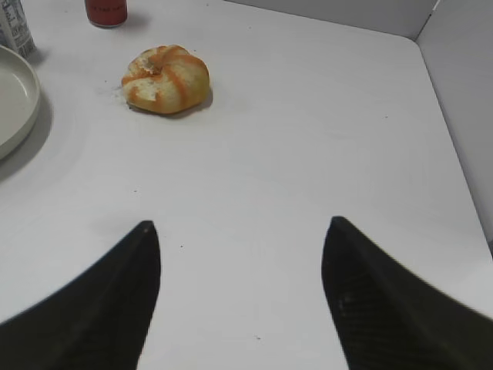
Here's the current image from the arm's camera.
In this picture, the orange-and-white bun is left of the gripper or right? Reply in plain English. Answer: To line up with the orange-and-white bun, the gripper must shift left.
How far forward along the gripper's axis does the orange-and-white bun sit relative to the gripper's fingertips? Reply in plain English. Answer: Along where the gripper points, the separation between its tips and the orange-and-white bun is 342 millimeters.
